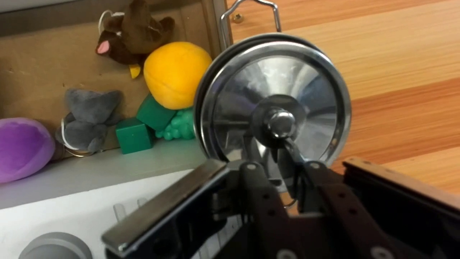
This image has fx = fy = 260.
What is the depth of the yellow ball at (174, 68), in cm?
24.4
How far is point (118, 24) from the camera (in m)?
0.235
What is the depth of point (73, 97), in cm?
26.5
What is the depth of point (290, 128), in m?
0.152
